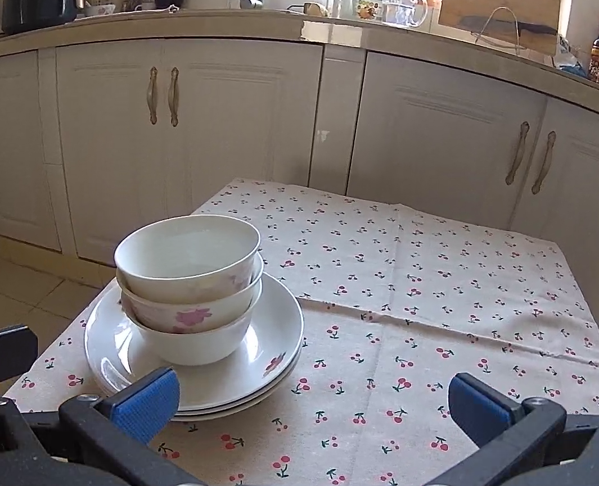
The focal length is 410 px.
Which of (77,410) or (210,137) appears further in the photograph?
(210,137)

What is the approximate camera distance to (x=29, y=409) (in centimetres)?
27.4

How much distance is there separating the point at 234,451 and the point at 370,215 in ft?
1.408

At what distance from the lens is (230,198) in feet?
2.111

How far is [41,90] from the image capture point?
99.2cm

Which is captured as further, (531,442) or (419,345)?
(419,345)

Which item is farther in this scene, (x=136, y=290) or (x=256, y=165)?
(x=256, y=165)

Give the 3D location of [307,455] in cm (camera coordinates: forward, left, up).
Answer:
(27.1, -0.5, -15.1)

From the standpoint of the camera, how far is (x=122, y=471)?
59 millimetres

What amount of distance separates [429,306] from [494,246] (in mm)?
209

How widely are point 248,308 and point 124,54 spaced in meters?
0.881

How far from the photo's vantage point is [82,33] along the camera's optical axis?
85.5cm

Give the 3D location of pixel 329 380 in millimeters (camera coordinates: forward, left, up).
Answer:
(337, -25, -115)

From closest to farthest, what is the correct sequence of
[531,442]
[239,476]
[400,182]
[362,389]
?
[531,442] < [239,476] < [362,389] < [400,182]

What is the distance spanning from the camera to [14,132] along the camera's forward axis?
3.576 feet

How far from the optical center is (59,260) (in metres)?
1.281

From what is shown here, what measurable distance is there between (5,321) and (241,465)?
1.238m

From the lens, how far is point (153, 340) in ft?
0.932

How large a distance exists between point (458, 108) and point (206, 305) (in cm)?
71.1

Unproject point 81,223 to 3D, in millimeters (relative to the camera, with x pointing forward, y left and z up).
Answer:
(1181, 676, 72)

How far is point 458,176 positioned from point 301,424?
0.702m

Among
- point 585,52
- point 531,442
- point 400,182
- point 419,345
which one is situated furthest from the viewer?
point 585,52

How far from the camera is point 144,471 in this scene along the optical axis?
5.8 centimetres
